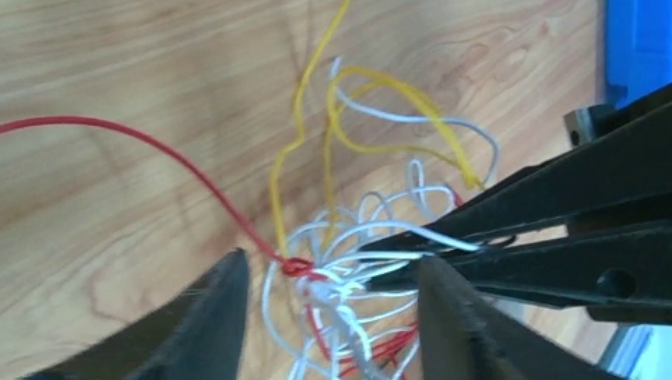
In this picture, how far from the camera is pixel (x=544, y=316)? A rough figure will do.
It's roughly 47 cm from the lens.
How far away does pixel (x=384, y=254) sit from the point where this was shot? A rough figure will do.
19 cm.
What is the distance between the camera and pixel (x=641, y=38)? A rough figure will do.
Roughly 46 cm.
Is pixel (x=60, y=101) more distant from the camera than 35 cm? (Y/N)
N.
